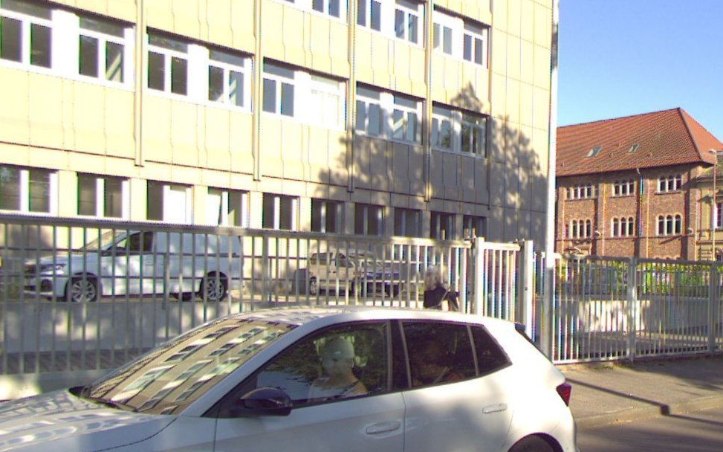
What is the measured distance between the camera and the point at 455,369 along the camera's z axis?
15.3 ft

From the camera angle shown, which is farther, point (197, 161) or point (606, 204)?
point (606, 204)

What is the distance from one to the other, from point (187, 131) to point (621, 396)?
891 inches

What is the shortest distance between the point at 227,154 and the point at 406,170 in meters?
9.46

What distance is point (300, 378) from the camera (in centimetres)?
471

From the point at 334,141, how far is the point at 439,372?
28755 millimetres

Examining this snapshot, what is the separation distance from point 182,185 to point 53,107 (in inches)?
201

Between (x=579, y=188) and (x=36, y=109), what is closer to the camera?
(x=36, y=109)

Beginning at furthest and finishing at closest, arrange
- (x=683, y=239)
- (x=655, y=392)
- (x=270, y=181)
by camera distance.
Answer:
(x=683, y=239) > (x=270, y=181) > (x=655, y=392)

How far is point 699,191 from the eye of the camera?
58.5 meters

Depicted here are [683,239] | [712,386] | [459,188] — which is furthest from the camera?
[683,239]

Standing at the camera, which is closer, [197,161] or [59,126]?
[59,126]

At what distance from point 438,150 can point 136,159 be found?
597 inches

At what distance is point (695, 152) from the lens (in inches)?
2321

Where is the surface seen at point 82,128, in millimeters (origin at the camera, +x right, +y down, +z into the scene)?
(-9267, -3075, 26582)

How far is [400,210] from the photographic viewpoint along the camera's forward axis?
3767cm

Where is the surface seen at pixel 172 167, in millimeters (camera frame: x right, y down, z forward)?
(-6802, -2005, 28455)

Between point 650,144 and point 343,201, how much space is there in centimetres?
4079

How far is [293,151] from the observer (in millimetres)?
31845

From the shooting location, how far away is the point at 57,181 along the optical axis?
85.3ft

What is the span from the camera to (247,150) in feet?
99.8

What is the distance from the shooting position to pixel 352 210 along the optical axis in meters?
33.5

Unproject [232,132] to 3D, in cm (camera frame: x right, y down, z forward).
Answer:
(-491, -345, 3012)
